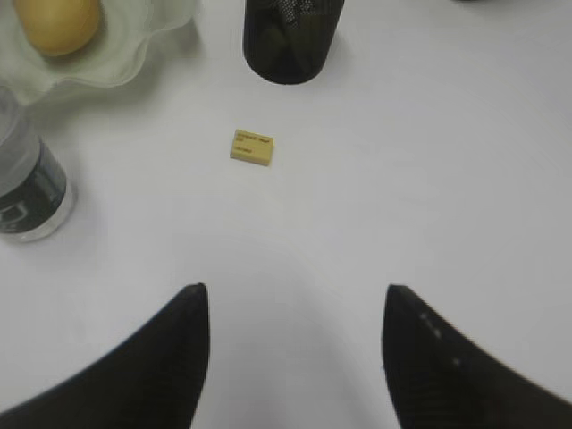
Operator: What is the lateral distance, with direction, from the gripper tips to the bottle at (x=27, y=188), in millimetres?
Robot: 151 millimetres left.
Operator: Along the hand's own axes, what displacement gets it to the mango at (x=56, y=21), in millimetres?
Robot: You'd move 173 millimetres left, 80 millimetres up and 250 millimetres forward.
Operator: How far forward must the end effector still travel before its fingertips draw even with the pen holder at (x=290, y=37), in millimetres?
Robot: 262 millimetres.
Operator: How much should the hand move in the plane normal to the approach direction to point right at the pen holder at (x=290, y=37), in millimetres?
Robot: 1 millimetre left and 70 millimetres up.
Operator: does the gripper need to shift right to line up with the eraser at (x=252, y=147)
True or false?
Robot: False.
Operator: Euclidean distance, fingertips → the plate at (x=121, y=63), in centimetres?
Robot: 28.9 centimetres.
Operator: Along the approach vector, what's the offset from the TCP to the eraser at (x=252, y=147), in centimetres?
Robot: 23.5 centimetres.
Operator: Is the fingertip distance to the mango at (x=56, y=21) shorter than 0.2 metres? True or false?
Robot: False.
